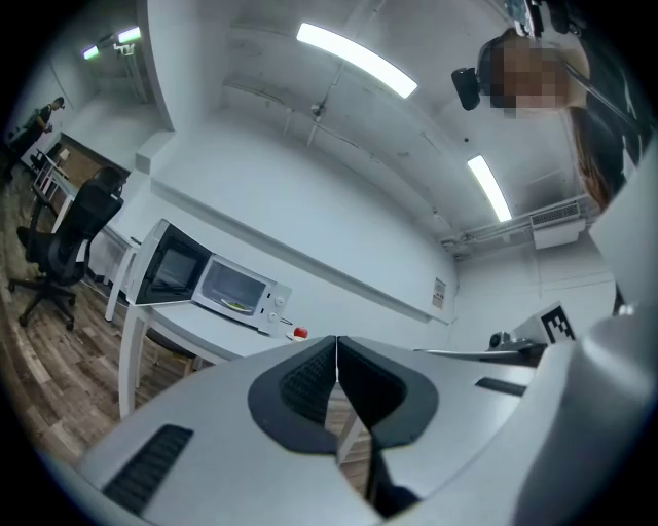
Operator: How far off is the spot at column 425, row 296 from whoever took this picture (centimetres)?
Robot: 253.2 centimetres
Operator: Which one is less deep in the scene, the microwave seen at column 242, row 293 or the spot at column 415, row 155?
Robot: The microwave seen at column 242, row 293
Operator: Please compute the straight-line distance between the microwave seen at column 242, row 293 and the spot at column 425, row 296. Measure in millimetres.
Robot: 2826 millimetres
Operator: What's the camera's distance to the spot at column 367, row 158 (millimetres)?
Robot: 2057 millimetres
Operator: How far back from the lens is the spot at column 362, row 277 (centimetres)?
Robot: 204.9 centimetres
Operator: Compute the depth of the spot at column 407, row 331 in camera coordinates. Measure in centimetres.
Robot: 237.1 centimetres
